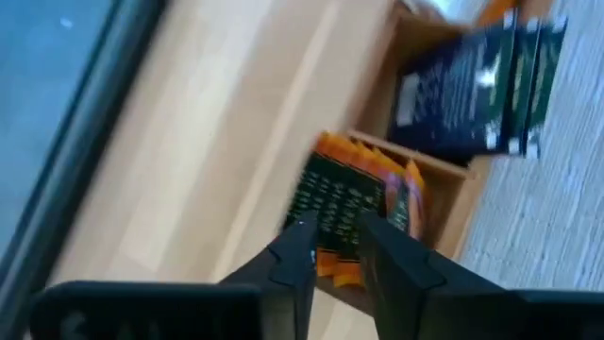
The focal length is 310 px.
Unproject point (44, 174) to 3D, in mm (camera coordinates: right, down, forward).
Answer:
(-230, 1, 267)

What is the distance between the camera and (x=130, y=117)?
0.874 ft

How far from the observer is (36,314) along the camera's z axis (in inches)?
1.36

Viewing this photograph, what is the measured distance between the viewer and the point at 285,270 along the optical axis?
64mm

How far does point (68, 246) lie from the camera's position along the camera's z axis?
262 mm

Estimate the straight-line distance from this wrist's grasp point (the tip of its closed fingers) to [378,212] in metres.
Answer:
0.032

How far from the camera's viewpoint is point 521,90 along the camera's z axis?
13.2 cm

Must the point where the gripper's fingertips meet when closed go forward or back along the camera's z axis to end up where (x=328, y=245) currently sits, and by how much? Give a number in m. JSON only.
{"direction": "forward", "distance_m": 0.024}

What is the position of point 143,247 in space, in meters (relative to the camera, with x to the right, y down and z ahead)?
(-0.129, 0.060, 0.244)

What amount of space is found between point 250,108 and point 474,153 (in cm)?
16.1

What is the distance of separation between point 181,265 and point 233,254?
0.145ft

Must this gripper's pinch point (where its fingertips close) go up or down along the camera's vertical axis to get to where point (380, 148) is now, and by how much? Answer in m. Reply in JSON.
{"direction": "up", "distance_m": 0.032}

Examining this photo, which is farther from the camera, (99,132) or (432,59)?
(99,132)

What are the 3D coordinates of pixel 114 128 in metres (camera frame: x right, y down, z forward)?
(-0.169, -0.039, 0.269)

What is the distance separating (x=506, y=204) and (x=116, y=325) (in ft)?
0.692

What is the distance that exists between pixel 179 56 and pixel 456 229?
252 mm

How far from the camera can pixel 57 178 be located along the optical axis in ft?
0.869

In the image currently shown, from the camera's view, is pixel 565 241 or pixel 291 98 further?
pixel 291 98

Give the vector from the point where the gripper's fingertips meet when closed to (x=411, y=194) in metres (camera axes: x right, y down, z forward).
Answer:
(0.040, -0.009, 0.033)

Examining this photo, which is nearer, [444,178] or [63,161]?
[444,178]

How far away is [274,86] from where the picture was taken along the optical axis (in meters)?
0.238

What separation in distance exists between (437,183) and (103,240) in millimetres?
262

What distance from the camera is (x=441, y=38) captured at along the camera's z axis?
176 millimetres

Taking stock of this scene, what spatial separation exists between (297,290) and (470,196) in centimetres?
11.9

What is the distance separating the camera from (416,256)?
70mm
